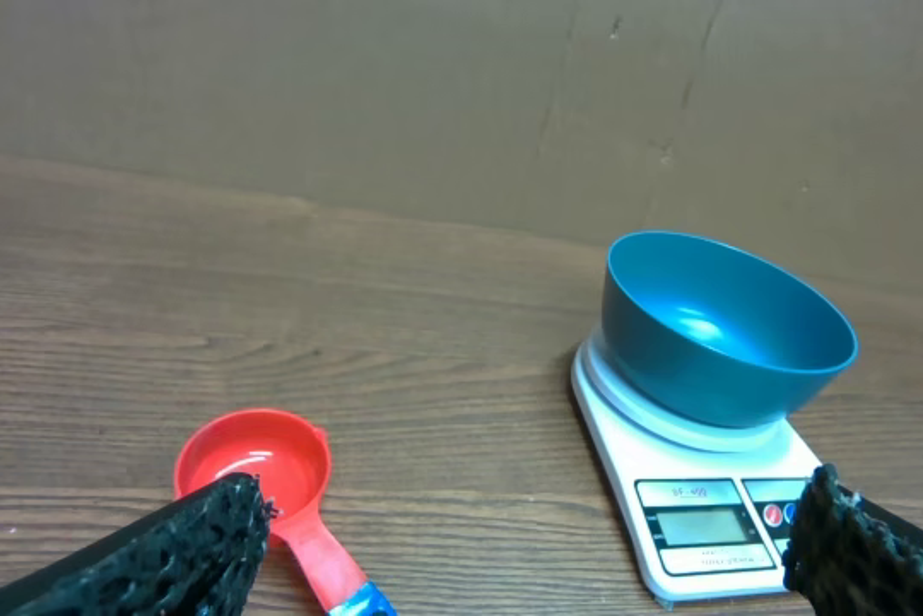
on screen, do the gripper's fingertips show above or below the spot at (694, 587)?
above
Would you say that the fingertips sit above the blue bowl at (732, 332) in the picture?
no
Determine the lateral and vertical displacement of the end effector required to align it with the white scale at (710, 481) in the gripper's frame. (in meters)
0.101 meters to the right, 0.162 meters down
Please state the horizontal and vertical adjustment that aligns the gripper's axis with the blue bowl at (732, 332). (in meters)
0.150 meters to the right, 0.133 meters down
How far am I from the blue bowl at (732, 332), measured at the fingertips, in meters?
0.367 meters
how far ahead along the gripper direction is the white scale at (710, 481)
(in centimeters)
17.8 centimeters
